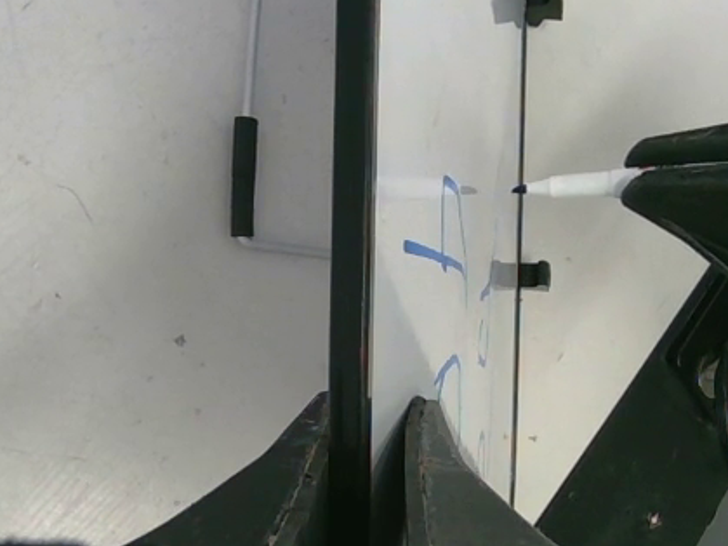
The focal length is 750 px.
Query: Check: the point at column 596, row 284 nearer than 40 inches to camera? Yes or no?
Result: yes
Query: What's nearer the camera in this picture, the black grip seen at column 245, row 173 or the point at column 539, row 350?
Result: the black grip seen at column 245, row 173
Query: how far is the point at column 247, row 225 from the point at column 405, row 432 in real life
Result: 8.9 inches
